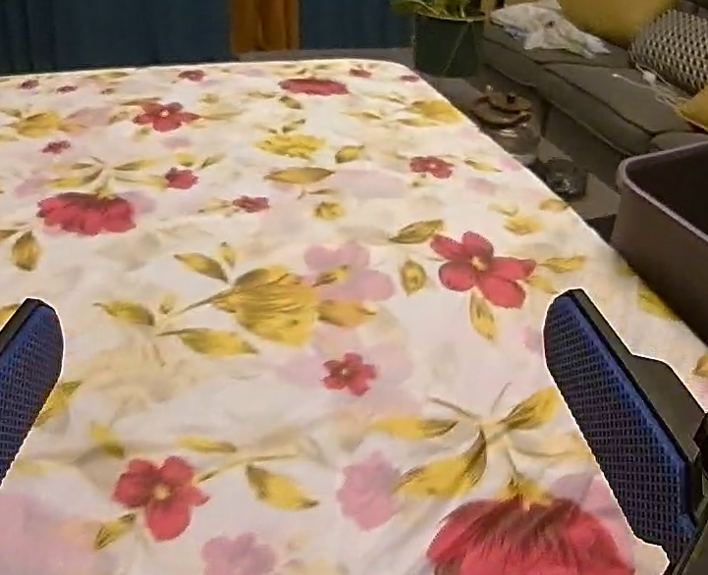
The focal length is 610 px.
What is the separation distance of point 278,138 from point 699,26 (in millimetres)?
2130

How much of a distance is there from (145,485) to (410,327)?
166 mm

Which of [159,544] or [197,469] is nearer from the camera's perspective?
[159,544]

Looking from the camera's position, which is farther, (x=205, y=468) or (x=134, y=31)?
(x=134, y=31)

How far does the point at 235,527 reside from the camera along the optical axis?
227mm

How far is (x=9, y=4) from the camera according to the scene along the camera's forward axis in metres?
2.466

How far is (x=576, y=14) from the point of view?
2382 mm

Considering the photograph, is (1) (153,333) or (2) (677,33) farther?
(2) (677,33)

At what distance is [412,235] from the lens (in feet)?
1.352

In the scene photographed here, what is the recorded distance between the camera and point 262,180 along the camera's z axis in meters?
0.469

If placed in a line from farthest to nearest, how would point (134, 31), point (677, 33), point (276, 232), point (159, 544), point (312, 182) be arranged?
1. point (134, 31)
2. point (677, 33)
3. point (312, 182)
4. point (276, 232)
5. point (159, 544)

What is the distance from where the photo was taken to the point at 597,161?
184.0cm

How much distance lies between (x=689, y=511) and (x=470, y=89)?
1409 millimetres

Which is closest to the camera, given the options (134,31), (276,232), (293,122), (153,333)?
(153,333)

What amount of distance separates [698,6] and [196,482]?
8.721ft

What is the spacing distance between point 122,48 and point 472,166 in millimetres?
2877

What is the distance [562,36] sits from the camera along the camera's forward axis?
7.014ft

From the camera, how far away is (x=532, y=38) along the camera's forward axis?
2.143 metres

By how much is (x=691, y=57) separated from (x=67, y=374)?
226.0cm

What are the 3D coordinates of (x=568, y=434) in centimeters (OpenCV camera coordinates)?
(10.3, 7.5, 27.3)

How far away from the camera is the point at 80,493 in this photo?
0.227 metres

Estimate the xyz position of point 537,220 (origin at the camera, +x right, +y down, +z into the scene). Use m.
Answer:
(0.138, -0.046, 0.433)

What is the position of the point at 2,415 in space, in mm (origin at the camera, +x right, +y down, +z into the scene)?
(-54, 24, 82)
